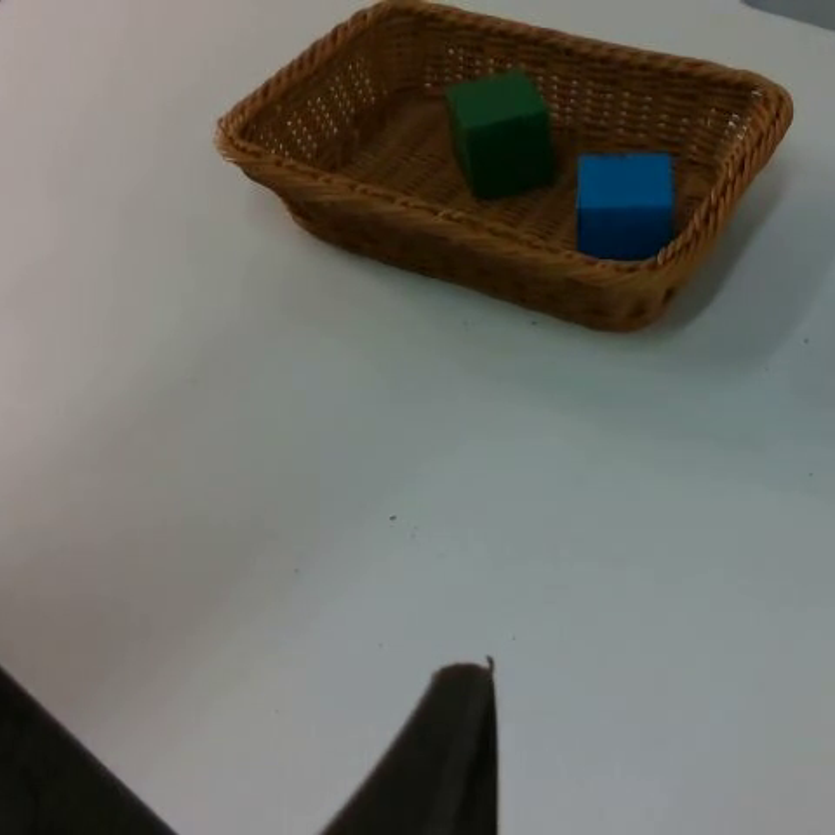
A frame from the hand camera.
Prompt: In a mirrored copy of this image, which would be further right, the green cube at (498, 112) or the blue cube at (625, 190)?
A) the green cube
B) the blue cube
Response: A)

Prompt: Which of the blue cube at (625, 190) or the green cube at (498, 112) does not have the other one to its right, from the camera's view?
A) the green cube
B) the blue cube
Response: B)

